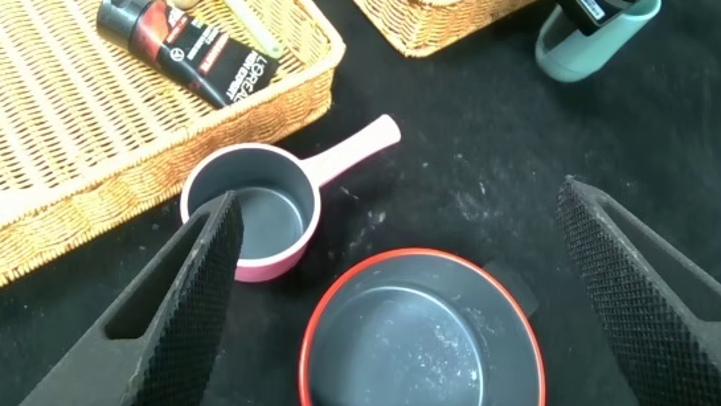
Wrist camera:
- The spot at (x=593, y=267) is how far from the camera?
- 10.6 centimetres.
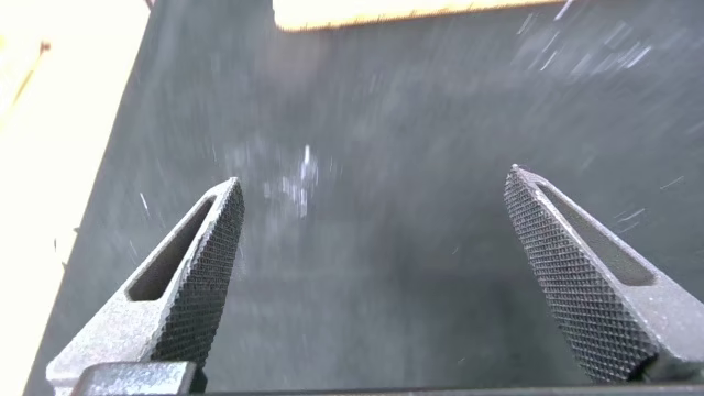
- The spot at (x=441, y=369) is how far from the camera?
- 23.3 centimetres.
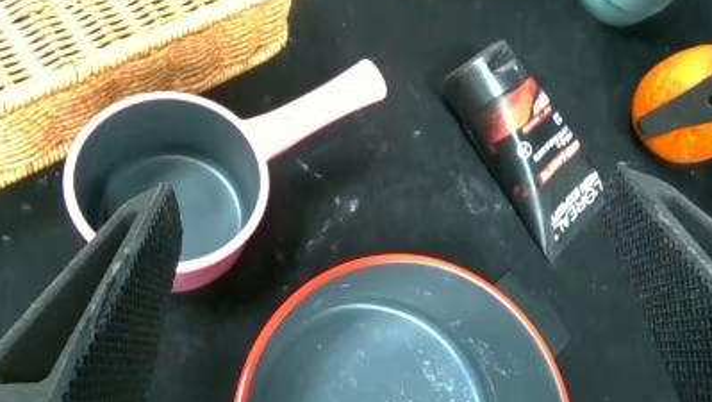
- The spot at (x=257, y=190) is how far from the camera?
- 26.7 centimetres.
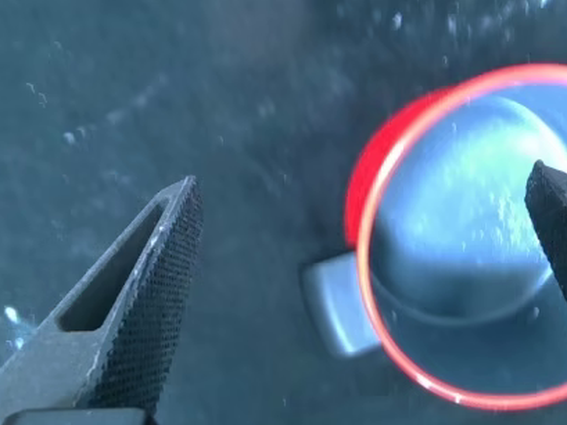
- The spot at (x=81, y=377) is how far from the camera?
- 7.3 centimetres.
